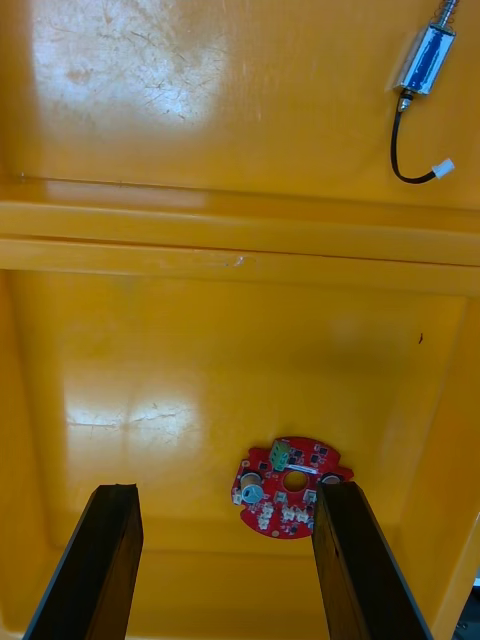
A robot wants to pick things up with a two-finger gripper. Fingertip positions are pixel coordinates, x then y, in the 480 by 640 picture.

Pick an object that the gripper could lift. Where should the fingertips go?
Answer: [[380, 162], [444, 158]]

